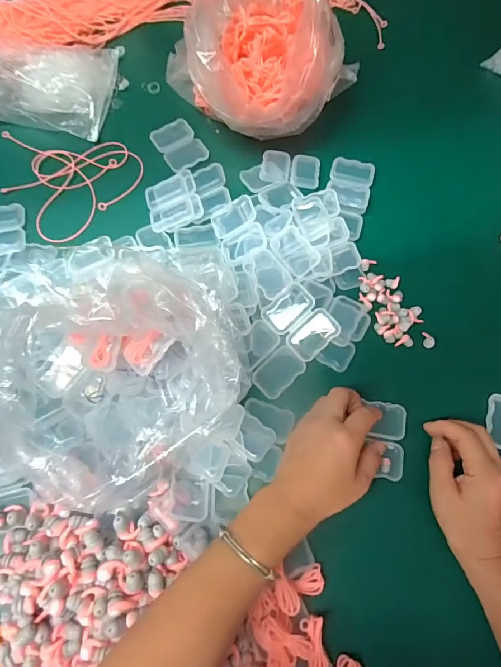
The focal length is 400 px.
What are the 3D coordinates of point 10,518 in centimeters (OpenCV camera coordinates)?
(-23.2, 17.9, 38.9)

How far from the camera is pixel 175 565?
0.359 m

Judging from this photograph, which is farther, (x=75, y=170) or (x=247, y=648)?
(x=75, y=170)

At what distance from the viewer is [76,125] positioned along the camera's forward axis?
1.827 ft

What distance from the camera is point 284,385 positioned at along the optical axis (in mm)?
438

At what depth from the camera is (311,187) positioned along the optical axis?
1.691ft

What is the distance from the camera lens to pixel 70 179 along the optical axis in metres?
0.529

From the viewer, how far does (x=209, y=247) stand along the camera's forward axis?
492mm

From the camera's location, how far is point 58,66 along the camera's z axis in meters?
0.553

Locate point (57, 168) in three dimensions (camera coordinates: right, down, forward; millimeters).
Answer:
(-257, -220, 537)

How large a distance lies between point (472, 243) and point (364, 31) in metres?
0.392

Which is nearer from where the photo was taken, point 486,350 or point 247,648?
point 247,648

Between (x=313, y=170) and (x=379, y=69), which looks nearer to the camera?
(x=313, y=170)

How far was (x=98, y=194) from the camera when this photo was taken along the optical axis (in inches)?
20.77

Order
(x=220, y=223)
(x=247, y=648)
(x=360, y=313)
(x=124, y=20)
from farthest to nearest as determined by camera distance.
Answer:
(x=124, y=20) > (x=220, y=223) > (x=360, y=313) > (x=247, y=648)

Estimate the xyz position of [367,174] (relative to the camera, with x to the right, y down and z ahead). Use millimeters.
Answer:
(153, -209, 529)

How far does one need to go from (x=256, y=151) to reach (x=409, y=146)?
0.210m

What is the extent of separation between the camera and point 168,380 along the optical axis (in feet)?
1.285

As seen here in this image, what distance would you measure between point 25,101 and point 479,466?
70.1cm

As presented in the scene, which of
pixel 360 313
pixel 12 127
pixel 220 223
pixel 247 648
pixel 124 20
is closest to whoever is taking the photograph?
pixel 247 648

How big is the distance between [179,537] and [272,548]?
94 mm

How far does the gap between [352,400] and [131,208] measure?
36.3 cm

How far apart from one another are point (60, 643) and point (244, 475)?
20.4 centimetres
